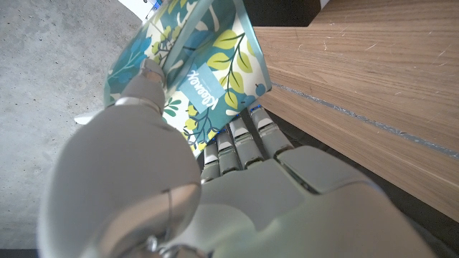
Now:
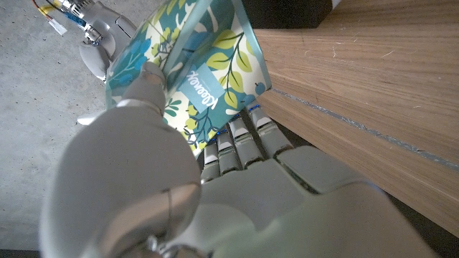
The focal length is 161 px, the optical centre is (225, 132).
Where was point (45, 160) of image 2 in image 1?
[47, 160]
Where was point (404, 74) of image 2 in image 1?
[385, 65]
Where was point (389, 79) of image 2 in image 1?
[374, 69]
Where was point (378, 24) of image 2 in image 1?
[362, 20]
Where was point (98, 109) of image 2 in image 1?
[97, 107]
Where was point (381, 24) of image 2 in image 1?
[365, 20]
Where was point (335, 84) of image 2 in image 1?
[327, 75]
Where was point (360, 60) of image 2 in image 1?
[348, 53]
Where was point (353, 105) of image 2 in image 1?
[343, 94]
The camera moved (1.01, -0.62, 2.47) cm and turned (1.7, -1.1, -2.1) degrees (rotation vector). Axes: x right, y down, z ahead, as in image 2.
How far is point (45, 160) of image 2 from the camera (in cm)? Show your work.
Same point in image 1: (47, 160)
Lens distortion: small
With the camera's turn undone = (47, 160) rotated by (-1.7, 1.1, 2.1) degrees = (52, 158)
Shift in x = 52 − 45 = 7 px, too small to triangulate
Estimated depth ≈ 83.9 cm
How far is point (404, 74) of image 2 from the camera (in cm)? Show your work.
Same point in image 1: (385, 65)
Lens distortion: small, but non-square pixels can throw off triangulation
Estimated depth ≈ 21.3 cm
